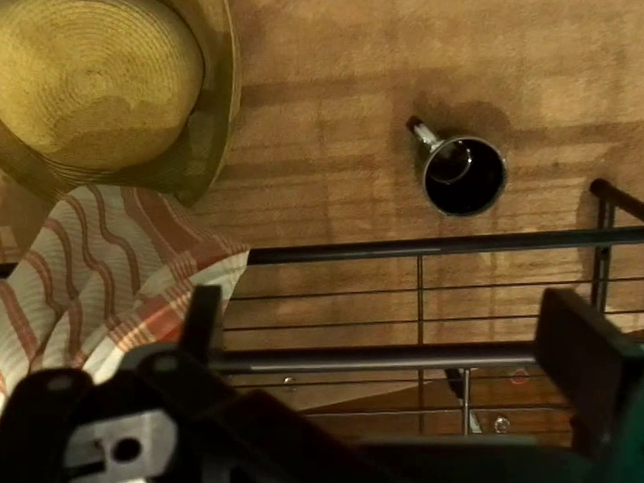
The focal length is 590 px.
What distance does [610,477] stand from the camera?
0.265ft

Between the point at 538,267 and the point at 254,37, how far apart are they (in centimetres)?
37.4

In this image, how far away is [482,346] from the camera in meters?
0.335

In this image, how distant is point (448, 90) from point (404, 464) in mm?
530

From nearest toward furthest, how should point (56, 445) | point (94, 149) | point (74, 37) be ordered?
point (56, 445), point (74, 37), point (94, 149)

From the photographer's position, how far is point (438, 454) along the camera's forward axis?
3.72 inches

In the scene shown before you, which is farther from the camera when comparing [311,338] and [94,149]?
[311,338]

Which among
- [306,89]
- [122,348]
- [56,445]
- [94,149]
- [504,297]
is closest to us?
[56,445]

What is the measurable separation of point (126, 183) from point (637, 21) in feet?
1.625

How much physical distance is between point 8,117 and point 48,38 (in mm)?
74

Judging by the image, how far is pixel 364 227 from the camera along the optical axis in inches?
24.65

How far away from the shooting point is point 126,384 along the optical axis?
0.365ft

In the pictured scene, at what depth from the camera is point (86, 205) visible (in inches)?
18.67

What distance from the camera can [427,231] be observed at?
24.66 inches

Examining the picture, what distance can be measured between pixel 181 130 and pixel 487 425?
19.37 inches

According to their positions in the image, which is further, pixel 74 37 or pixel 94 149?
pixel 94 149

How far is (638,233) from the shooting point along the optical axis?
1.587ft

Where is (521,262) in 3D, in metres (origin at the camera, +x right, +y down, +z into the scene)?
(0.206, 0.022, 0.637)

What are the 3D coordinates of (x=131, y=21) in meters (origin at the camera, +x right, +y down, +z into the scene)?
(-0.152, -0.175, 0.457)

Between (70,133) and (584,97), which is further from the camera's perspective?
(584,97)

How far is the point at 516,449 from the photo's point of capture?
0.097 m

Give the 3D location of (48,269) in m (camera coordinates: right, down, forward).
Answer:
(-0.188, 0.019, 0.388)

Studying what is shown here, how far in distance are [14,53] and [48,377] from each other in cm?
42.7
